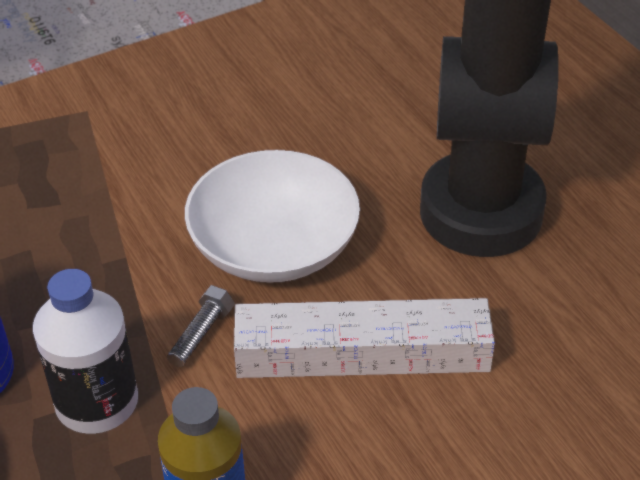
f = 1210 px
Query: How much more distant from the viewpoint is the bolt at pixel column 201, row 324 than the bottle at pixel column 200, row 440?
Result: I'd say 17.5 centimetres.
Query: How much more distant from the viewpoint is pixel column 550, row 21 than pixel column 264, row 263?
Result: I'd say 24.6 centimetres.
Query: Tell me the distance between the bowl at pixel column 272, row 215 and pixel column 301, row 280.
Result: 7.9 centimetres
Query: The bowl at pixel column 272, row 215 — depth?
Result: That's 107.8 centimetres.
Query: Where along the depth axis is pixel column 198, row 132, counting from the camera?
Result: It's about 116.4 centimetres away.
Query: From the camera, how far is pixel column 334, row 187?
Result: It's about 106.6 centimetres away.
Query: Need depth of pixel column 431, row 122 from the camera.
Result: That's 117.1 centimetres.
